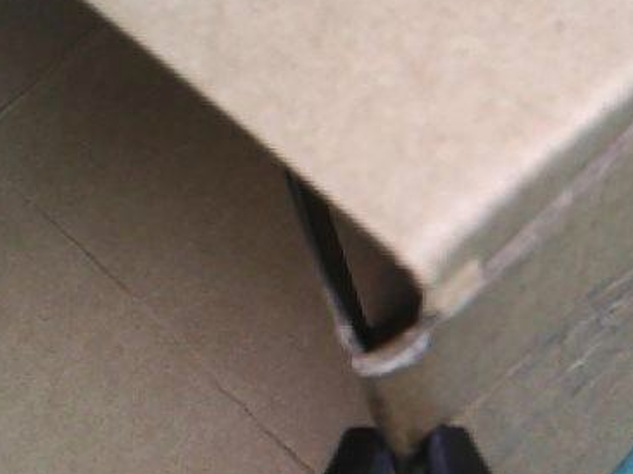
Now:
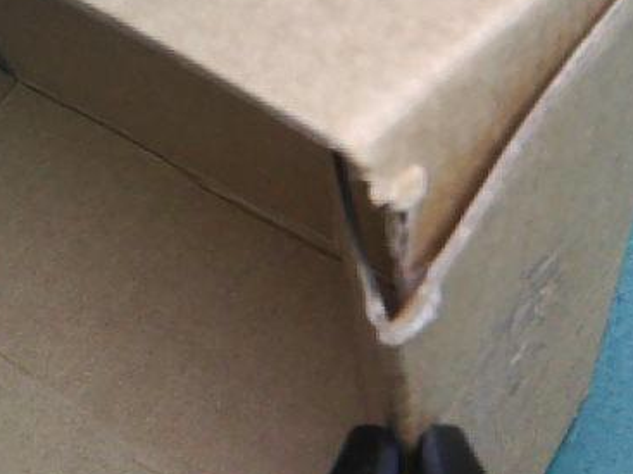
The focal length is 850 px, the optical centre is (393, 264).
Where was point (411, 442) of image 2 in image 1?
on the gripper
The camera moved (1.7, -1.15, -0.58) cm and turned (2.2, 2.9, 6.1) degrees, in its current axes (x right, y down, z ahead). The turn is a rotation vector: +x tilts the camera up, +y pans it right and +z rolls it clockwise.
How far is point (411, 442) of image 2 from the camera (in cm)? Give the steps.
In image 1: it moves with the camera, so can't triangulate
Depth by eye ≈ 11.2 cm
